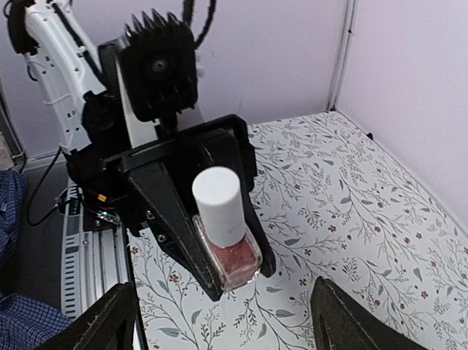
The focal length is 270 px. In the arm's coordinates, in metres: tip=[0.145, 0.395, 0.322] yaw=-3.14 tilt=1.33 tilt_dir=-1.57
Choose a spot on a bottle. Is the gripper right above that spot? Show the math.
Bottle: pixel (232, 257)
Where the gripper would land: below the picture
Gap right in the picture ≈ 0.005 m
Gap up in the picture ≈ 0.018 m
Picture right, in the arm's axes = (cos(yaw), sin(yaw)) = (cos(-3.14), sin(-3.14)) = (-1.000, -0.002)
Picture up, in the arm's axes = (-sin(yaw), cos(yaw)) = (0.002, -1.000)
Move = gap right × picture right + gap up × picture up = 0.005 × (-1.000, -0.002) + 0.018 × (0.002, -1.000) = (-0.005, -0.018) m
Goal = tip + move = (0.145, 0.395) + (-0.005, -0.018) = (0.140, 0.377) m
Distance to move = √((-0.005)² + (-0.018)²) = 0.019 m
Lined up (within 0.02 m)? 0.019 < 0.02, so yes
